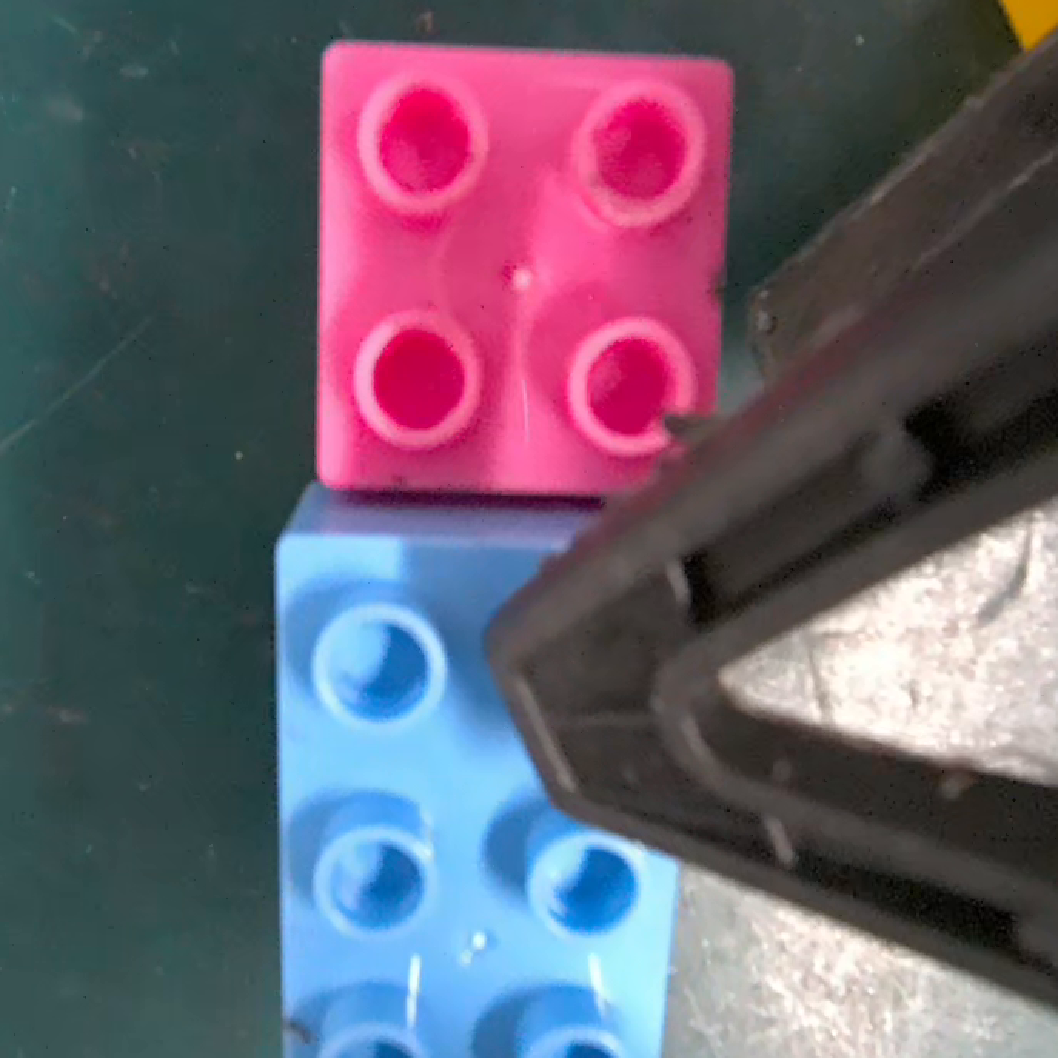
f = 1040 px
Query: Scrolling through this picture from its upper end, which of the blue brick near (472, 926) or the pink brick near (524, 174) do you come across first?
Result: the pink brick
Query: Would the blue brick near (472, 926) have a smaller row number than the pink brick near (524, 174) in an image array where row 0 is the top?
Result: no
